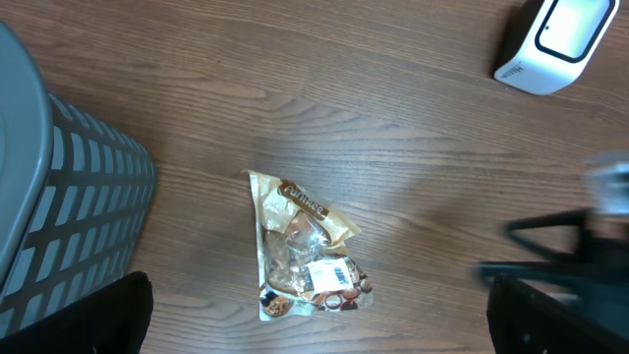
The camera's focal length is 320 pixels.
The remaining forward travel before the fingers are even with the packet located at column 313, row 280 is 9.9 inches.
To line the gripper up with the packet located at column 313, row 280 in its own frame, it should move 0.2 inches to the left and 9.4 inches down.
